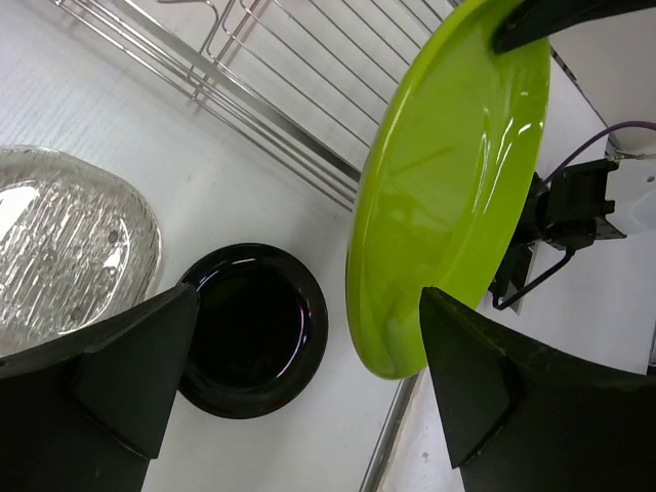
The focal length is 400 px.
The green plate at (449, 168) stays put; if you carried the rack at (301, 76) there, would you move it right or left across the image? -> right
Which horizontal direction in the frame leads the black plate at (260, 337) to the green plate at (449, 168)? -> right
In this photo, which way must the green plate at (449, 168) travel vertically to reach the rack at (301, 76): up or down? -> up
